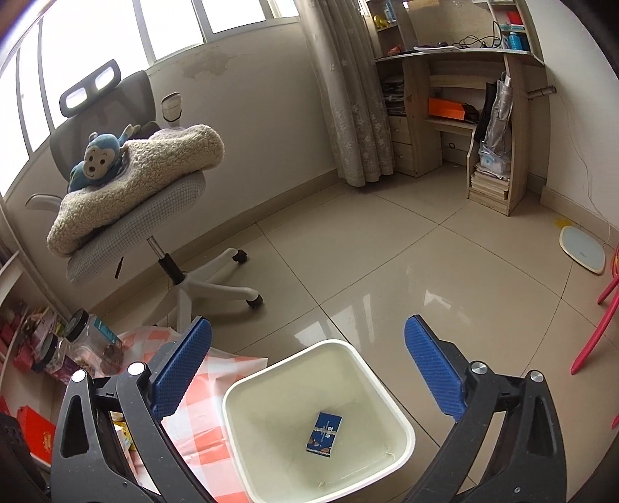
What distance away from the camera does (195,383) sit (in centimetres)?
33.7

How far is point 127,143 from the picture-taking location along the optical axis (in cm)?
44.6

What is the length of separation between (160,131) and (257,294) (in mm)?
608

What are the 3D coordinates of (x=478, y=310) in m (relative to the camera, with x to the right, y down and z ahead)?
(0.488, 0.165, 0.548)

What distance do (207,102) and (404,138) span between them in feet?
3.459

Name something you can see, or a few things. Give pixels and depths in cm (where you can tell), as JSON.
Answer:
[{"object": "scale", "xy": [584, 248]}, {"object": "small blue packet", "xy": [324, 434], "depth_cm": 40.7}, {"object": "office chair", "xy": [154, 201], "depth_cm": 44.4}, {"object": "cream trash bin", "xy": [402, 426], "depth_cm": 21.5}]

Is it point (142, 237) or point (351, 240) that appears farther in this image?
point (351, 240)

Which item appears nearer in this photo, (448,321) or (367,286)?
(448,321)

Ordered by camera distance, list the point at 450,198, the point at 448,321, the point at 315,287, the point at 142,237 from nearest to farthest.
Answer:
1. the point at 142,237
2. the point at 448,321
3. the point at 315,287
4. the point at 450,198

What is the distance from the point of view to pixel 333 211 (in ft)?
3.894

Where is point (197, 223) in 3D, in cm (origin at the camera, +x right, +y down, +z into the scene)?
(-61.1, -16.3, 120.0)

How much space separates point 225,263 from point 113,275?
807mm

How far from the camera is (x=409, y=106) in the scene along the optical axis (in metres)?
1.000

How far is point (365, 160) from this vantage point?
115.6 cm

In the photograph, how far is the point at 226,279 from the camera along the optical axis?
0.992 m

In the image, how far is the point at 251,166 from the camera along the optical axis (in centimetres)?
120.1

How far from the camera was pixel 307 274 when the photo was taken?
0.883m

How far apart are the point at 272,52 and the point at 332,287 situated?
1.227m
